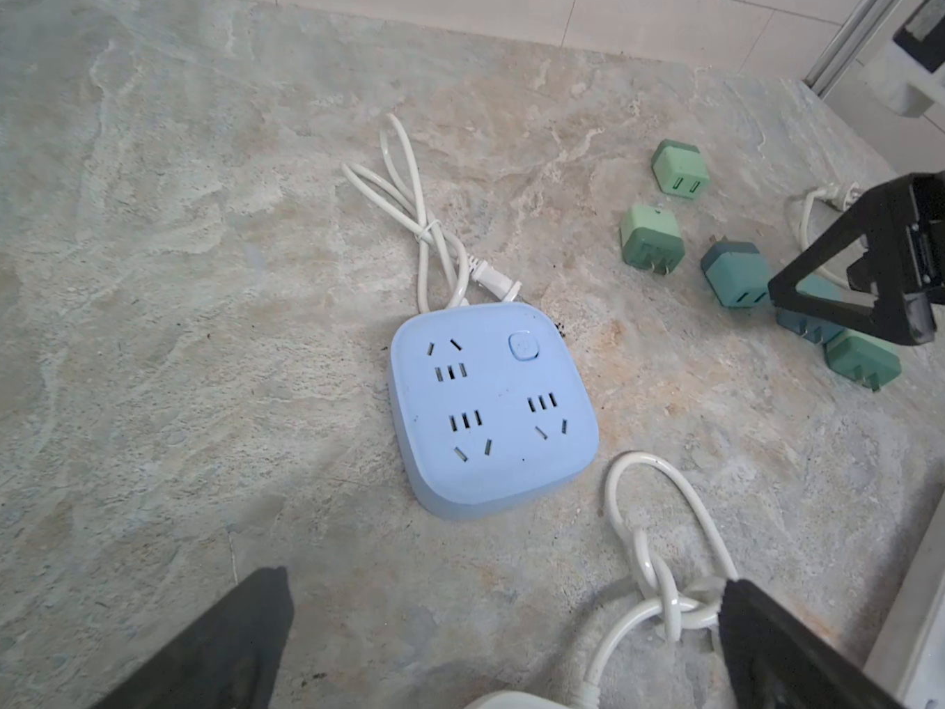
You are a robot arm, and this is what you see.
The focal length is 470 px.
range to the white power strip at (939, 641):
225 mm
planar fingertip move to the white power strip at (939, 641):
Right: 212 mm, down: 141 mm
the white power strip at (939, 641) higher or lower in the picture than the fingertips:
Lower
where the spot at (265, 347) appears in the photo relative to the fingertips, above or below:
Above
